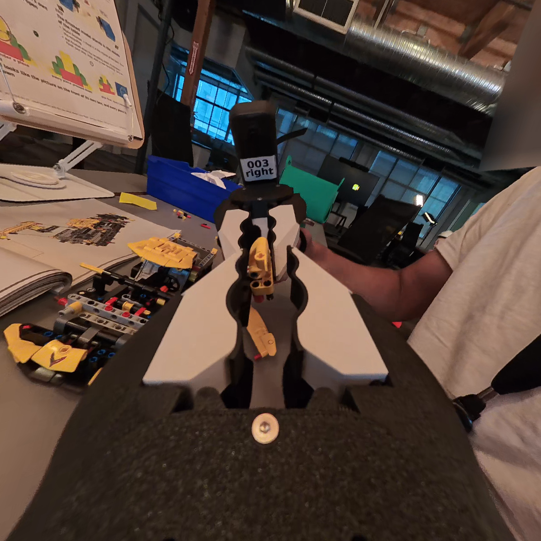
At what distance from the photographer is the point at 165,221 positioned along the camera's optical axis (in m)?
0.521

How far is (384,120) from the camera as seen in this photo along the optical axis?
481.3 centimetres

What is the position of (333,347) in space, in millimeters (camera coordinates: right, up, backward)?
(20, -24, -72)

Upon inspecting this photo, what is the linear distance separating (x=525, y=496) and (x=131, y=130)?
75.9 centimetres

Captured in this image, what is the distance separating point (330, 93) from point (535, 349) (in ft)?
19.428

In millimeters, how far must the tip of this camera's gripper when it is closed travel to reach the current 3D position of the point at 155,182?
615

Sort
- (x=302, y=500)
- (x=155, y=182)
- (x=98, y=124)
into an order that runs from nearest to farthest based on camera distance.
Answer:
1. (x=302, y=500)
2. (x=98, y=124)
3. (x=155, y=182)

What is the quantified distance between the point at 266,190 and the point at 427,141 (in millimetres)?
6103

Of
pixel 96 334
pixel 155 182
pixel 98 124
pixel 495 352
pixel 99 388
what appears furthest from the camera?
pixel 155 182

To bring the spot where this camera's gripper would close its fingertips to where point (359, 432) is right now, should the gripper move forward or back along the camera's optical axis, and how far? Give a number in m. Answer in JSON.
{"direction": "back", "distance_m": 0.104}

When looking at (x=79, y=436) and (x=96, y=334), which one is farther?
(x=96, y=334)

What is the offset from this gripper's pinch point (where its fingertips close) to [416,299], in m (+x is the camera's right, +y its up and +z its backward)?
(0.242, -0.062, -0.225)

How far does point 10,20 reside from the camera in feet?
0.977

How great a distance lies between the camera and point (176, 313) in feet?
0.278

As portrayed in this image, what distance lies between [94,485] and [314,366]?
0.178ft

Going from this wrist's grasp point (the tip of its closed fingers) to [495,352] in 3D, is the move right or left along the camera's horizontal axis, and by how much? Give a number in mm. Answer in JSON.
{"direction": "right", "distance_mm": 226}

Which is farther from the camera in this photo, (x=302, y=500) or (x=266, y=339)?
(x=266, y=339)

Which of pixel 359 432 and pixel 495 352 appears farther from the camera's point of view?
pixel 495 352

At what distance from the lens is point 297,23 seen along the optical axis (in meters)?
2.862

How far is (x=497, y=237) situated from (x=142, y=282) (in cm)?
41.6

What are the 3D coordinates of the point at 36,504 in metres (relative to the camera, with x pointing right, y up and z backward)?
(-0.045, -0.045, -0.043)

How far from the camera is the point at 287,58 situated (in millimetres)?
4436

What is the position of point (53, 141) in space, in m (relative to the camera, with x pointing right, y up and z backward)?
(-2.952, 1.758, -3.083)

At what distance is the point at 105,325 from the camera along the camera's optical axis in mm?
199

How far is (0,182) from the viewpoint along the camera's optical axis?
38.0 cm

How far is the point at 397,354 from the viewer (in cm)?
7.0

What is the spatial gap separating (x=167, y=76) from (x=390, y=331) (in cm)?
674.8
